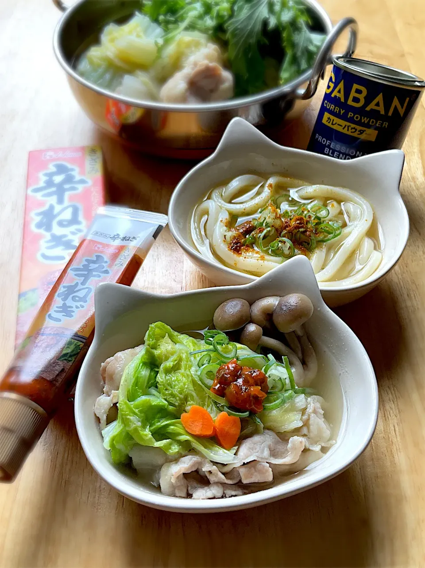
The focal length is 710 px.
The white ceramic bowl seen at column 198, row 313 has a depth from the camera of 397 millimetres.
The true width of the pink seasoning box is 43 millimetres.
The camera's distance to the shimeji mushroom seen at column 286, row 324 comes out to 372 millimetres.
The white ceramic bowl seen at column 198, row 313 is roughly 153 millimetres across.
